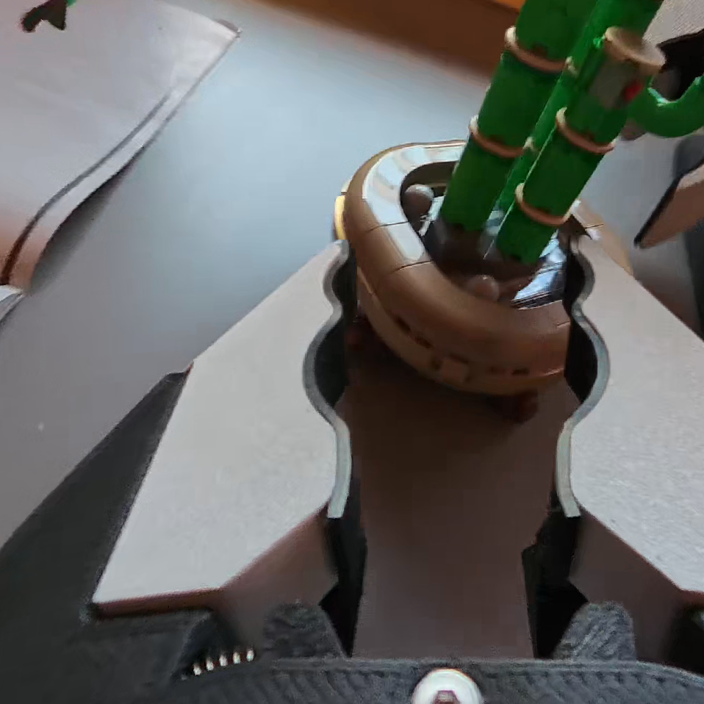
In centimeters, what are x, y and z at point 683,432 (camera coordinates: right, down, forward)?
(4.6, 1.1, 7.5)

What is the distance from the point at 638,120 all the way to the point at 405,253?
0.08m

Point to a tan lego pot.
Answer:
[446,331]

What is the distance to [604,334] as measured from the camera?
0.09 meters

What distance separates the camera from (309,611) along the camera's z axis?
66 mm

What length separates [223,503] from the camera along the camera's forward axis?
0.08 meters

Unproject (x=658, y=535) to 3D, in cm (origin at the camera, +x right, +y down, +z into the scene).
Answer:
(3.6, 2.1, 6.5)

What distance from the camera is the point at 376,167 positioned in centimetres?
18.1

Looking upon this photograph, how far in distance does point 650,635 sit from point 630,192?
299mm

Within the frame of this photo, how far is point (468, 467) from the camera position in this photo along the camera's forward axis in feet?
0.63

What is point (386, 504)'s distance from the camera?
18.2 cm

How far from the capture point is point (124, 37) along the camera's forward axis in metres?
0.29

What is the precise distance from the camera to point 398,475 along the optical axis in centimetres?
18.7

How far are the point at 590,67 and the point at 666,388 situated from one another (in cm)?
7.9
